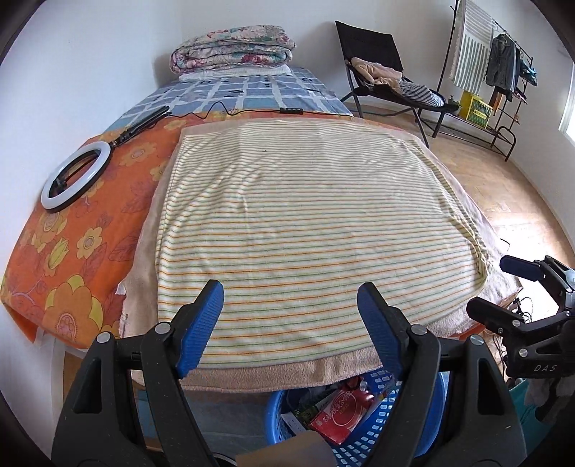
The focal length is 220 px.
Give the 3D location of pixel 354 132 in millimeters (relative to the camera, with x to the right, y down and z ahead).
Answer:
(162, -230, 492)

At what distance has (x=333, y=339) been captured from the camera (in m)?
0.20

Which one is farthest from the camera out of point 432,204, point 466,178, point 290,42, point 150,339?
point 466,178

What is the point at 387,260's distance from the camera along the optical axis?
10.41 inches

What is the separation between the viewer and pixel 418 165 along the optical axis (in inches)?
17.12

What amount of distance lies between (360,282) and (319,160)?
0.24 metres

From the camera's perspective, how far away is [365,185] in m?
0.36

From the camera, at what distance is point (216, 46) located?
0.89 metres

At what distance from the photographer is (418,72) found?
4.395ft

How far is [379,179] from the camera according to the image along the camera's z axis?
1.222 ft

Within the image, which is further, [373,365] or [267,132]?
[267,132]

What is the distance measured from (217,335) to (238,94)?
883 mm

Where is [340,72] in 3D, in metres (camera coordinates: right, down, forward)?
(0.431, -1.270, 1.474)

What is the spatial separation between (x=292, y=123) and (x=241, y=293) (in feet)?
1.32

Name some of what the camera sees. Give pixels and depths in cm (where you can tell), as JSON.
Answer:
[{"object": "striped towel", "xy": [306, 223], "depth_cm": 29.4}, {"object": "black chair", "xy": [369, 46], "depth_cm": 118.5}, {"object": "tan blanket", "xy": [284, 375], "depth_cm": 17.7}, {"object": "folded quilt", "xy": [234, 46], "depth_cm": 91.8}, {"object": "orange flowered sheet", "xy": [71, 259]}, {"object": "clothes rack", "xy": [503, 72]}]

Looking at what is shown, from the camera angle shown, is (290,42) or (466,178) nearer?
(290,42)

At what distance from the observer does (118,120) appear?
0.67 meters
